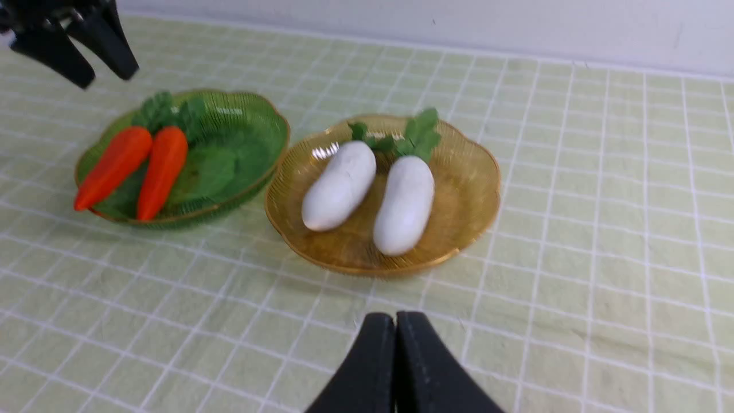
Seen from the camera, the amber plate at (465, 177) lies at a depth of 587 mm.
Seen from the camera, point (585, 156) lies at a depth of 618 mm.
Seen from the camera, the green tablecloth at (573, 258) lies at a depth of 511 mm.
